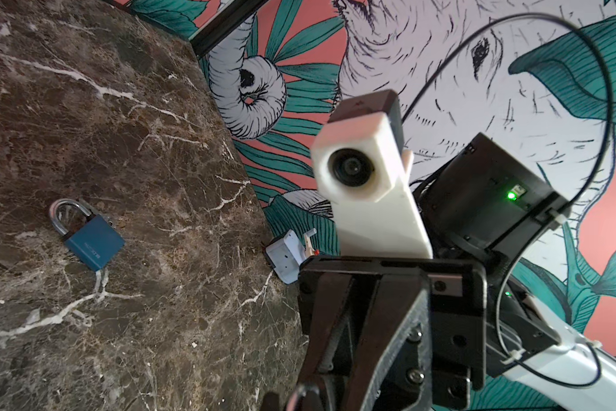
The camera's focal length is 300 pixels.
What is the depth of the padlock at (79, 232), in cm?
28.0
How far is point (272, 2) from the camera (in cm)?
63.1
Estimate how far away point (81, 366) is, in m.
0.269
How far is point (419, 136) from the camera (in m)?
0.589
